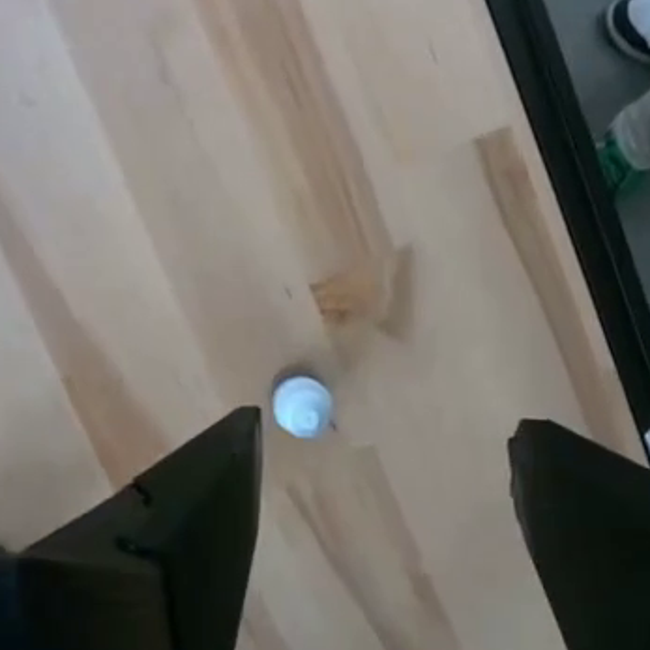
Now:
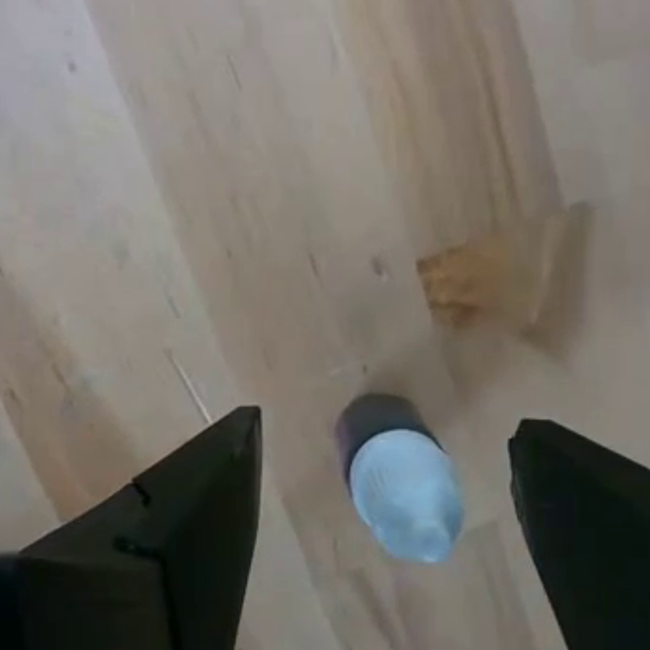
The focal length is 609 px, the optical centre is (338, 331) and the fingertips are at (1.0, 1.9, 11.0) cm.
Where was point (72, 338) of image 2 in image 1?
[106, 346]
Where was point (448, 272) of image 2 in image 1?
[329, 291]
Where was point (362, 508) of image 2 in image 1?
[290, 438]
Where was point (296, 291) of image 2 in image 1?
[240, 309]
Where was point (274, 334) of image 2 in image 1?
[228, 336]
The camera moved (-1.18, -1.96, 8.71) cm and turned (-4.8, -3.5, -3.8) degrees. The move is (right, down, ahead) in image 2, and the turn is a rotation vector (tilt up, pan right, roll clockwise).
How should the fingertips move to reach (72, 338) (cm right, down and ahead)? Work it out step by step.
Match in image 1: (106, 346)
Lens distortion: small
With the camera's turn undone = (106, 346) rotated by (4.8, 3.5, 3.8) degrees = (148, 281)
Disparity in x = 148 − 72 = 76 px
Pixels from centre = 148 − 338 = -190 px
Depth = (focal length × move right − pixels from centre × move ahead) / disparity = (609 × (-1.18) − (-190) × 8.71) / 76 = (-718.62 − (-1654.9)) / 76 = 936.28 / 76 = 12.3 cm
Right of the camera = (x − centre x) × depth / focal length = (72 − 338) × 12.3 / 609 = -5.4 cm
Down from the camera = (y − centre y) × depth / focal length = (338 − 331) × 12.3 / 609 = 0.1 cm
Offset = (right, down, depth) − fingertips = (-5.4, 0.1, 12.3) − (1.0, 1.9, 11.0) = (-6.4, -1.8, 1.3) cm
Would the fingertips close on that exact spot? no
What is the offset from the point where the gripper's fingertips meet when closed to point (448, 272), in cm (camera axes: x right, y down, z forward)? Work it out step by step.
Match in image 1: (329, 291)
Lens distortion: small
With the camera's turn undone = (329, 291) rotated by (4.8, 3.5, 3.8) degrees = (371, 240)
Disparity in x = 371 − 448 = -77 px
Pixels from centre = 371 − 338 = 33 px
Depth = (focal length × move right − pixels from centre × move ahead) / disparity = (609 × (-1.18) − 33 × 8.71) / (-77) = (-718.62 − 287.43) / (-77) = -1006.05 / (-77) = 13.1 cm
Right of the camera = (x − centre x) × depth / focal length = (448 − 338) × 13.1 / 609 = 2.4 cm
Down from the camera = (y − centre y) × depth / focal length = (272 − 331) × 13.1 / 609 = -1.3 cm
Offset = (right, down, depth) − fingertips = (2.4, -1.3, 13.1) − (1.0, 1.9, 11.0) = (1.4, -3.2, 2.1) cm
Would the fingertips close on that exact spot? no
